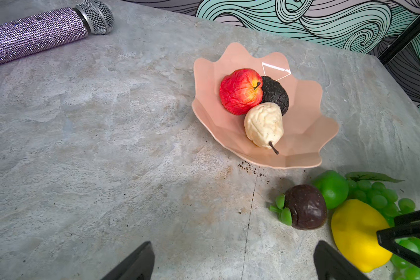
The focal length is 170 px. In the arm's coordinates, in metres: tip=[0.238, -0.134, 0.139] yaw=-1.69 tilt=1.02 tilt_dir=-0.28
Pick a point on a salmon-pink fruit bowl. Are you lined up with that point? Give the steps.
Salmon-pink fruit bowl: at (305, 128)
Going straight down, the gripper lands at: (204, 254)
Gap right in the image ≈ 0.171 m
Gap up in the image ≈ 0.190 m
Image right, in the arm's axes = (cos(yaw), sin(yaw)) = (cos(-1.69), sin(-1.69)) = (-0.119, -0.993)
Image up, in the arm's axes = (-sin(yaw), cos(yaw)) = (0.993, -0.119)
Move = gap right · image right + gap up · image up = 0.171 · (-0.119, -0.993) + 0.190 · (0.993, -0.119) = (0.168, -0.192) m
New position = tip + move = (0.238, -0.134) + (0.168, -0.192) = (0.406, -0.326) m
Length of the move = √(0.168² + (-0.192)²) = 0.255 m
Lined up (within 0.02 m)? 0.255 ≥ 0.02, so no
